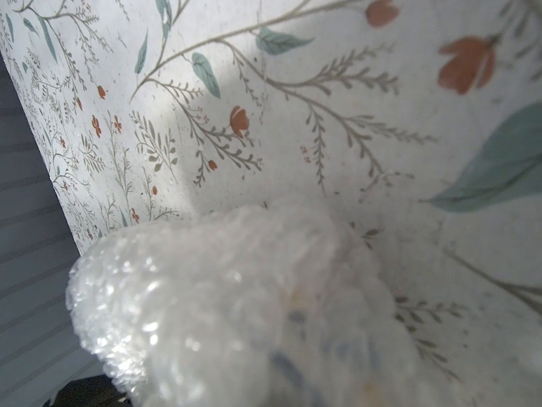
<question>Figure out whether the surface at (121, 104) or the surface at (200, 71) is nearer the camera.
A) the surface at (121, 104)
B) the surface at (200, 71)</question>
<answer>B) the surface at (200, 71)</answer>
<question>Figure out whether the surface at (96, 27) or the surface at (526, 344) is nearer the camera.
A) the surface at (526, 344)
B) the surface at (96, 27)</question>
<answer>A) the surface at (526, 344)</answer>
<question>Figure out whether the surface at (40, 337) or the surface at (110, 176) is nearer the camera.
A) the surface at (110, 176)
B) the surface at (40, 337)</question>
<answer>A) the surface at (110, 176)</answer>
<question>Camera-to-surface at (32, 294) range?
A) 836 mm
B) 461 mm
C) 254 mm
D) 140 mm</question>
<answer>B) 461 mm</answer>
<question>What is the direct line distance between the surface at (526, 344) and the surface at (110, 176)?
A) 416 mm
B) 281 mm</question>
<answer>B) 281 mm</answer>
